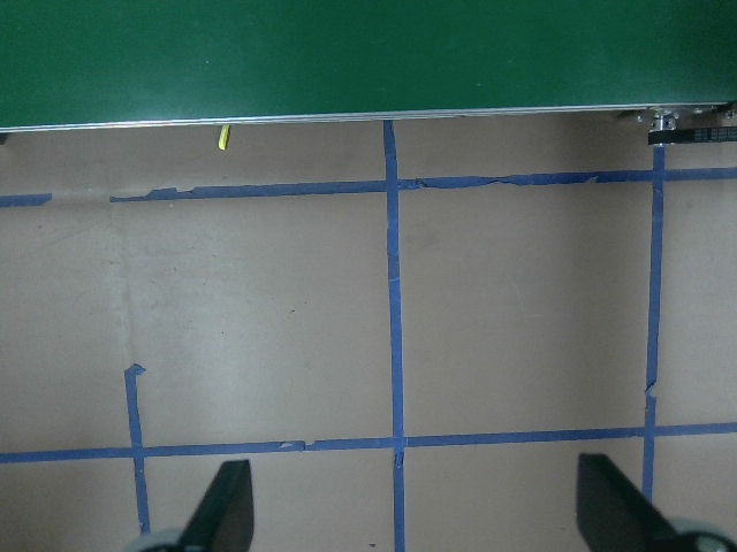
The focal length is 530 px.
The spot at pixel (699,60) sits 39.8 cm from the camera.
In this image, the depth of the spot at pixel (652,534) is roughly 10.8 cm.
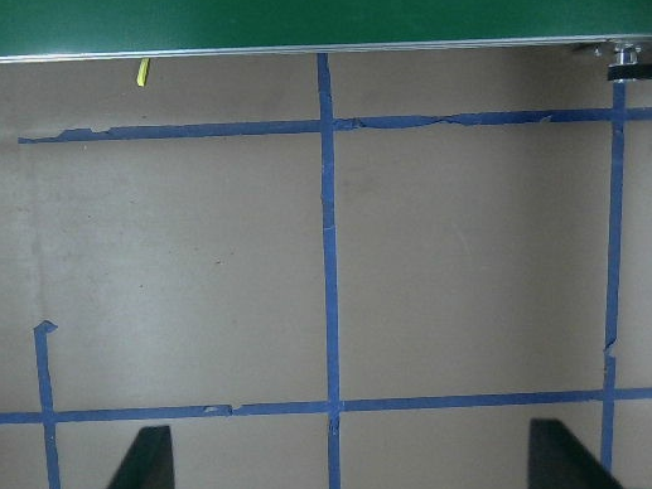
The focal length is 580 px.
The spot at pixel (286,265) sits 49.1 cm from the camera.
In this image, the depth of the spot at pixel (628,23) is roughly 40.1 cm.
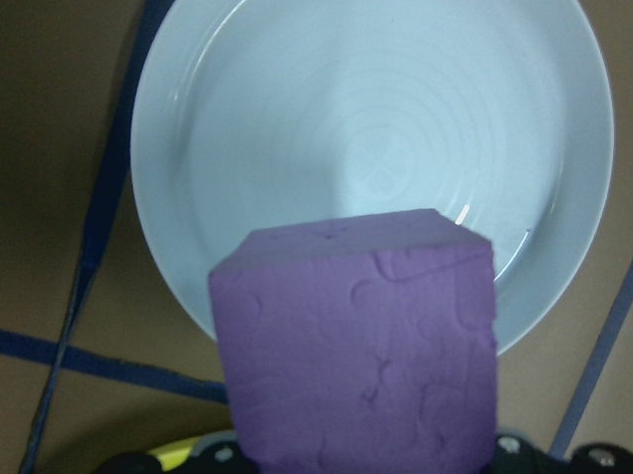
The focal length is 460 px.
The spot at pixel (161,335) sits 20.4 cm from the camera.
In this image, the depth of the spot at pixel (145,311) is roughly 20.0 cm.
